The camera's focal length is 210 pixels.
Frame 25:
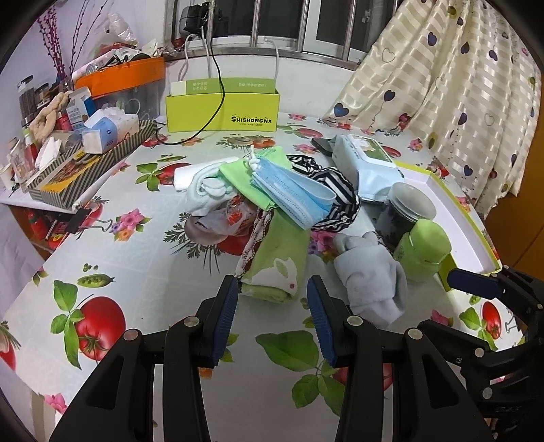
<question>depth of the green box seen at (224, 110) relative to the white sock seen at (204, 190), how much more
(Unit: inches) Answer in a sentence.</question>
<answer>The additional distance from the camera to the green box seen at (224, 110), beyond the white sock seen at (204, 190), is 8.2 inches.</answer>
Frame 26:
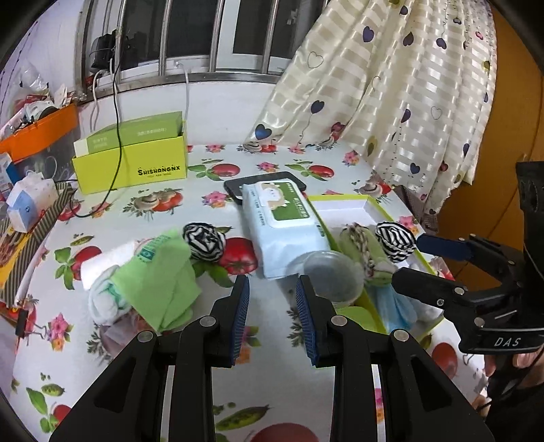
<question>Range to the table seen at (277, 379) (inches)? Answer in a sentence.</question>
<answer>The camera's distance to the table seen at (277, 379) comes out to 6.7 inches.</answer>
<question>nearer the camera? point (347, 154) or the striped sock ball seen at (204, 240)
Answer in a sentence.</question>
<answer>Measured from the camera, the closer of point (347, 154) and the striped sock ball seen at (204, 240) is the striped sock ball seen at (204, 240).</answer>
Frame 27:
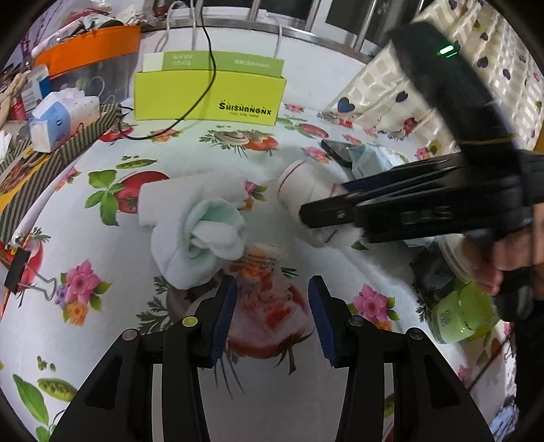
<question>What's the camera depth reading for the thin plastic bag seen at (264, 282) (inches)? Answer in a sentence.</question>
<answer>The thin plastic bag seen at (264, 282) appears at a camera distance of 6.0 inches.</answer>
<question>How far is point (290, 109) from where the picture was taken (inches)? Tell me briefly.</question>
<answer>The z-distance from the camera to point (290, 109) is 18.4 inches.</answer>
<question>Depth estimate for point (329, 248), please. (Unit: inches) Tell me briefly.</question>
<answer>From the lens, point (329, 248) is about 7.5 inches away.</answer>
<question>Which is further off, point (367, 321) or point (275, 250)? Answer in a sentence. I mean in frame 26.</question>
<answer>From the camera's viewpoint, the farther of point (367, 321) and point (275, 250) is point (275, 250).</answer>
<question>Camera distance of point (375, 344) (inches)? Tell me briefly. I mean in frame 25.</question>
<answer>Point (375, 344) appears at a camera distance of 2.4 inches.</answer>
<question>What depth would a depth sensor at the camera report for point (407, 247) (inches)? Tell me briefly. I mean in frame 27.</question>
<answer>Point (407, 247) appears at a camera distance of 8.7 inches.</answer>
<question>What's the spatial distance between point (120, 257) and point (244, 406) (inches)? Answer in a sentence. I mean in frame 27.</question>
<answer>The real-world distance between point (120, 257) and point (244, 406) is approximately 5.6 inches.</answer>
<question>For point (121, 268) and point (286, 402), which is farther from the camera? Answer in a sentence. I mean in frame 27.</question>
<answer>Of point (121, 268) and point (286, 402), the one farther from the camera is point (121, 268).</answer>
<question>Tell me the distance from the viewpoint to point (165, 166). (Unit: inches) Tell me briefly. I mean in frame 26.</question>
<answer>The distance between the lens and point (165, 166) is 15.0 inches.</answer>
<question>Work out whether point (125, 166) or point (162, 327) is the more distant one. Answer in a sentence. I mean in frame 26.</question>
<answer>Of point (125, 166) and point (162, 327), the one with the larger depth is point (125, 166).</answer>
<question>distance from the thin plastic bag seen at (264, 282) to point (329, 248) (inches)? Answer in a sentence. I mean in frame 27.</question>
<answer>The real-world distance between the thin plastic bag seen at (264, 282) and point (329, 248) is approximately 2.9 inches.</answer>
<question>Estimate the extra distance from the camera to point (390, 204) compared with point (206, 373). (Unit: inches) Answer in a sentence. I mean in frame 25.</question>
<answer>With point (206, 373) set to zero depth, point (390, 204) sits at 3.9 inches.</answer>
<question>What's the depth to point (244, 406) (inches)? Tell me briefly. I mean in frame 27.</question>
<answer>The camera is separated from point (244, 406) by 3.6 inches.</answer>
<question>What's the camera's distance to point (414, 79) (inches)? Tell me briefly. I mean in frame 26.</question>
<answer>Point (414, 79) sits 15.4 inches from the camera.</answer>
